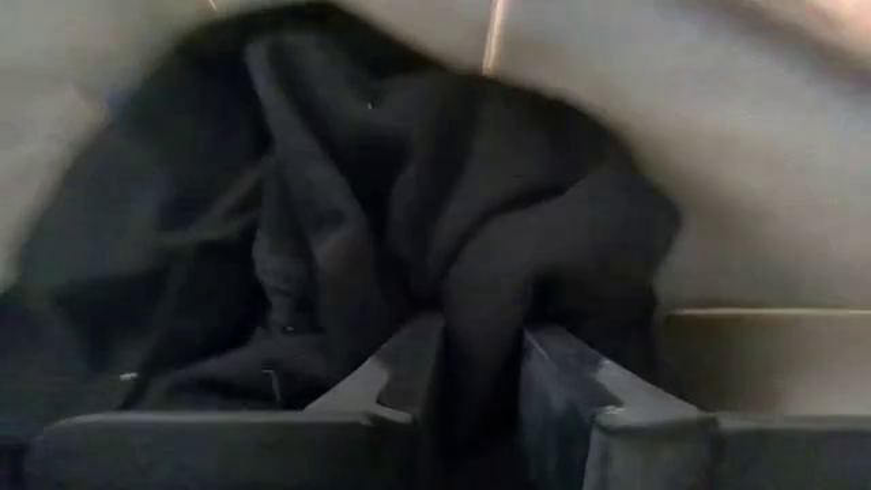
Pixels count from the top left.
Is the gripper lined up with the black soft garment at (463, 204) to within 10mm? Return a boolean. false
